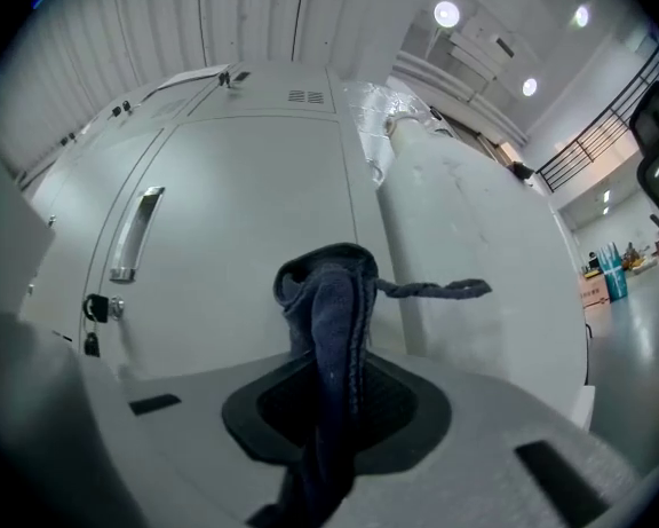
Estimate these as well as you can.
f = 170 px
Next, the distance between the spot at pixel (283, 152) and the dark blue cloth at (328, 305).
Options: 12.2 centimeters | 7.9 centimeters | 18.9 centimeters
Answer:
18.9 centimeters
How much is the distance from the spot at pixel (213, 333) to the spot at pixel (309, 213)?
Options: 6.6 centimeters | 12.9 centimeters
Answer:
12.9 centimeters
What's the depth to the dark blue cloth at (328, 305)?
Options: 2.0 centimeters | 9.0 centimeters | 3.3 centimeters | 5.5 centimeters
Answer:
9.0 centimeters
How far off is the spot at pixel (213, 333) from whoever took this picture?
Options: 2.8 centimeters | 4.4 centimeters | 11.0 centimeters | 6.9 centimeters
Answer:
11.0 centimeters
